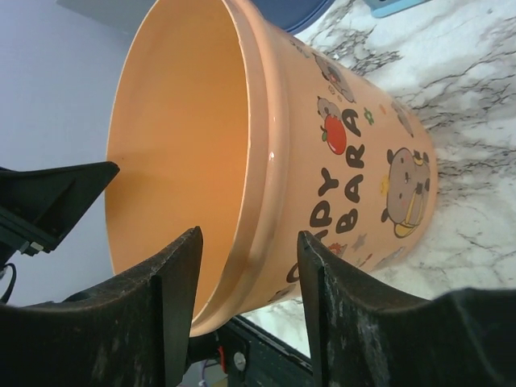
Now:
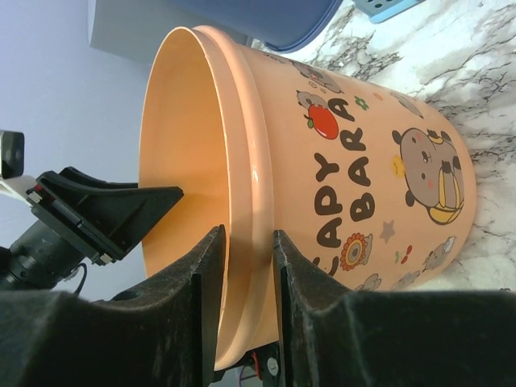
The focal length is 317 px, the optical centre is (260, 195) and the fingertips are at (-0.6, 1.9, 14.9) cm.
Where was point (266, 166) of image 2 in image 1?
[282, 176]
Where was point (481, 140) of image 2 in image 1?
[477, 151]
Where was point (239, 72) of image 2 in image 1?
[269, 59]
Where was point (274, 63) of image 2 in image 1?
[300, 56]
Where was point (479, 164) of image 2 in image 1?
[472, 174]
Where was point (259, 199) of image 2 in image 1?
[268, 207]
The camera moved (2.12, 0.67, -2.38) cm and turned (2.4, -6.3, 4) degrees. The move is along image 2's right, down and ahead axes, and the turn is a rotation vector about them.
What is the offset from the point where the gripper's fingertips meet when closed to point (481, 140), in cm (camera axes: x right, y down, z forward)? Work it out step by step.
Same point in image 1: (477, 151)
Lens distortion: small
Without the rotation = (477, 151) rotated by (-2.4, 6.3, -4) degrees = (527, 144)
Parallax in x = 527 - 481 = 46 px
Pixels from centre = 527 - 260 = 267 px
Depth = (focal length * move right - pixels from centre * move ahead) / parallax = (317 * 2.12 - 267 * (-2.38)) / 46 = (672.04 - (-635.46)) / 46 = 1307.5 / 46 = 28.4 cm
Right of the camera ~ 20.1 cm
Down from the camera ~ -5.0 cm
From the fingertips = (right, down, depth) - fingertips = (20.1, -5.0, 28.4) - (-0.6, 1.9, 14.9) = (20.7, -6.9, 13.5) cm
Would the fingertips close on that exact spot? no
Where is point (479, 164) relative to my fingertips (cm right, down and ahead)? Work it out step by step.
Same point in image 1: (472, 174)
Lens distortion: small
Without the rotation = (472, 174) rotated by (-2.4, 6.3, -4) degrees = (524, 169)
Parallax in x = 524 - 479 = 45 px
Pixels from centre = 524 - 260 = 264 px
Depth = (focal length * move right - pixels from centre * move ahead) / parallax = (317 * 2.12 - 264 * (-2.38)) / 45 = (672.04 - (-628.32)) / 45 = 1300.36 / 45 = 28.9 cm
Right of the camera ~ 20.2 cm
Down from the camera ~ -2.9 cm
From the fingertips = (right, down, depth) - fingertips = (20.2, -2.9, 28.9) - (-0.6, 1.9, 14.9) = (20.8, -4.8, 14.0) cm
Would the fingertips close on that exact spot? no
